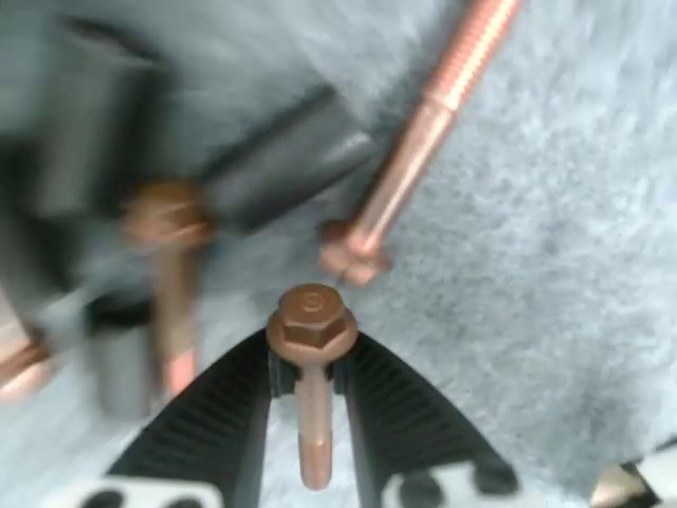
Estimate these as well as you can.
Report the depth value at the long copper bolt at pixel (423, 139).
about 0.10 m
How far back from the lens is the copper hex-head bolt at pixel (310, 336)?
about 0.11 m
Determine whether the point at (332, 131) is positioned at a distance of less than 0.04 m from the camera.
no
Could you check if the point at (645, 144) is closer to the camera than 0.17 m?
yes
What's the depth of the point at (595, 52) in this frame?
about 0.11 m
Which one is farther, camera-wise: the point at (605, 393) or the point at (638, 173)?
the point at (605, 393)
